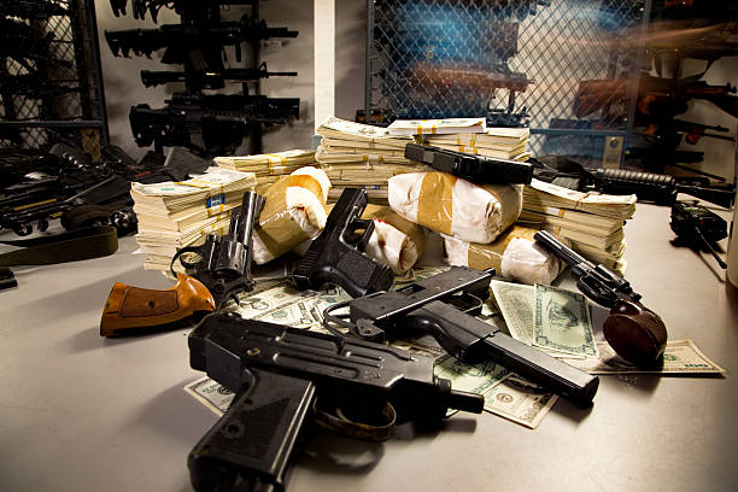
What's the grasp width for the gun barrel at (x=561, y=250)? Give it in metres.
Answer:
0.016 m
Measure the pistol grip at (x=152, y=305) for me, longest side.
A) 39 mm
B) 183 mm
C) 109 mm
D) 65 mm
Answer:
C
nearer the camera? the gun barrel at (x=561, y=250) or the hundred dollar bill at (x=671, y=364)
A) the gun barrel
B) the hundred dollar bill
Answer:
B
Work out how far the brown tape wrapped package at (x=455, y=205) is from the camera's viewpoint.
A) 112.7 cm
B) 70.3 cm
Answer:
B
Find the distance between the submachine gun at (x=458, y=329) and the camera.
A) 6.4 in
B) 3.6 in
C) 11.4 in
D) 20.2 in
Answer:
D
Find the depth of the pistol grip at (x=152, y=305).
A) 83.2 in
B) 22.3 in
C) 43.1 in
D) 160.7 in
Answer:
B
